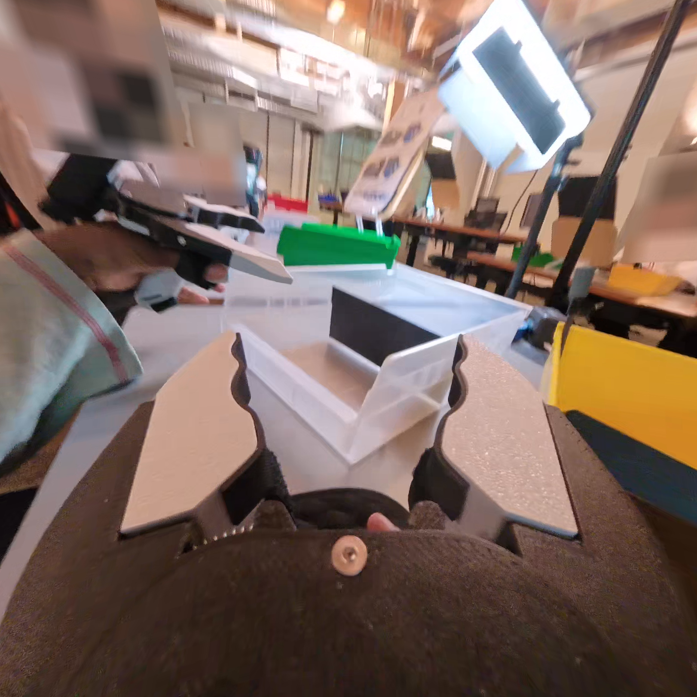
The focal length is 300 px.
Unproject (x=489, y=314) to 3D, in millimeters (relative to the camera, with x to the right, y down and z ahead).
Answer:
(174, -42, 369)

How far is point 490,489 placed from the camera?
0.06m

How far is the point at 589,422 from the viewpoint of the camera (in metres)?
0.20

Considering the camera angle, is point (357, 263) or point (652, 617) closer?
point (652, 617)

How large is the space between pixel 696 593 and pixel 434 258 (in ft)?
10.84

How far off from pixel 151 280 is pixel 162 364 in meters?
0.09

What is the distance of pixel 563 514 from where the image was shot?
0.06m

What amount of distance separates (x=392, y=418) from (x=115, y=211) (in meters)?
0.26

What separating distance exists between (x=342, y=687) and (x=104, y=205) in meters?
0.30

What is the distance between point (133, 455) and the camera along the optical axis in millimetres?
71

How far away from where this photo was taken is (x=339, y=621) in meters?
0.04

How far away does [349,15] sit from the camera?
396.1cm

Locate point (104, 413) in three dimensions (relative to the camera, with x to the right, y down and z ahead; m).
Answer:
(-0.193, 0.052, 0.240)

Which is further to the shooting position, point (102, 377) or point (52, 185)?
point (102, 377)

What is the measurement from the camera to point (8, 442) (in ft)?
0.67

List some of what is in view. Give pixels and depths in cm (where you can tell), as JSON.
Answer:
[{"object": "black stand", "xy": [604, 175], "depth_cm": 118.4}, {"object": "tilted signboard", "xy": [394, 159], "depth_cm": 98.7}, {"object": "yellow bin", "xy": [627, 389], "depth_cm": 29.3}, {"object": "bright light panel", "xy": [514, 89], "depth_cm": 53.8}, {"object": "clear bin", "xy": [402, 381]}, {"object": "pale green sleeve", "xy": [48, 338], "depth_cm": 21.4}]

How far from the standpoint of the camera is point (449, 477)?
0.07 metres

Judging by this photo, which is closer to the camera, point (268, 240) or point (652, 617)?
point (652, 617)
